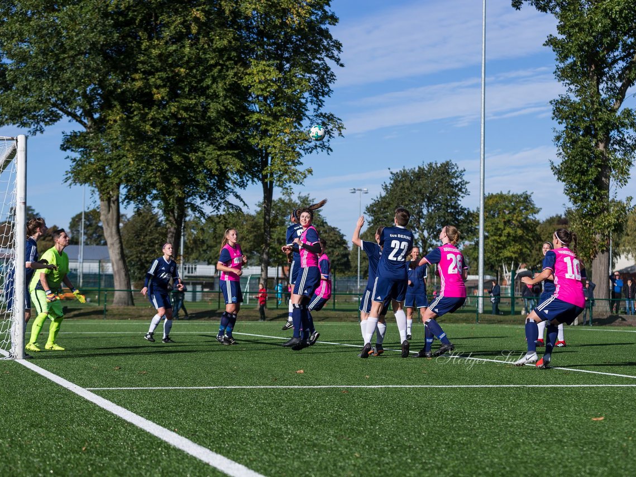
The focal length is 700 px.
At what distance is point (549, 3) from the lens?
2903 centimetres

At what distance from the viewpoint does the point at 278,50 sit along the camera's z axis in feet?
99.8

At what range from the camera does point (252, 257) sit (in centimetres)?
7150

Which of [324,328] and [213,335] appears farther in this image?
[324,328]

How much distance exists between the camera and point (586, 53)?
89.2 ft

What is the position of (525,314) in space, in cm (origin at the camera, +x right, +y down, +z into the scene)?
(791, 289, 2692)

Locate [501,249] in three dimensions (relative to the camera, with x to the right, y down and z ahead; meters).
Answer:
(17.25, 1.08, 66.37)

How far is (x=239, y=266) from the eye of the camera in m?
12.6

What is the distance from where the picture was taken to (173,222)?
97.1 feet

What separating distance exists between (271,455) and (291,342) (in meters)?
7.50

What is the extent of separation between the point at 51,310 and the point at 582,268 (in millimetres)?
8194

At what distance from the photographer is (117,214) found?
29878mm

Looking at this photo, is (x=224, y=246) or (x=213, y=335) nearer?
(x=224, y=246)

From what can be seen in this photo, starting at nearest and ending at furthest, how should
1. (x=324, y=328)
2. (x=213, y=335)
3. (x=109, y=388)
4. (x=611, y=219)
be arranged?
(x=109, y=388) < (x=213, y=335) < (x=324, y=328) < (x=611, y=219)

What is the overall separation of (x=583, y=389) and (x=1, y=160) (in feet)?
29.4

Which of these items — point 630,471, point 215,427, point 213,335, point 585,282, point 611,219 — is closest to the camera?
point 630,471

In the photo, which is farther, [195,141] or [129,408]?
[195,141]

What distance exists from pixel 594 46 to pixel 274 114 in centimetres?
1263

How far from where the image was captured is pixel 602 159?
27.3 m

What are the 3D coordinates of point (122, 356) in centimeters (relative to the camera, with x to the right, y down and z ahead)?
(-293, 176, 1041)

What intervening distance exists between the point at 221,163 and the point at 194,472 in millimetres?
24655

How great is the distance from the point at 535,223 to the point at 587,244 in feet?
141

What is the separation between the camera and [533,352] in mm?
9145
